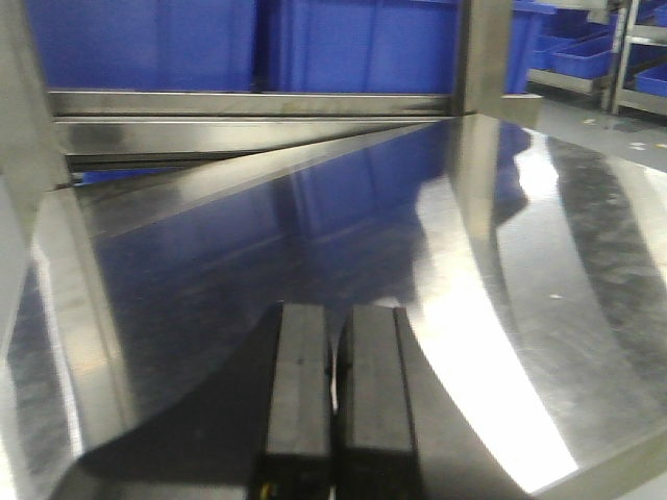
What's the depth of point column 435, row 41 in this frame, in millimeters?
758 millimeters
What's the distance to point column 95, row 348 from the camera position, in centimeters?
31.5 centimeters
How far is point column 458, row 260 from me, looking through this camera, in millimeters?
408 millimeters
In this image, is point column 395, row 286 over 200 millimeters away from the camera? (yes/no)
yes
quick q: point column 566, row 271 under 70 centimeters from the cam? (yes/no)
yes
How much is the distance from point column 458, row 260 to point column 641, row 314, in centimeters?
12.5 centimeters
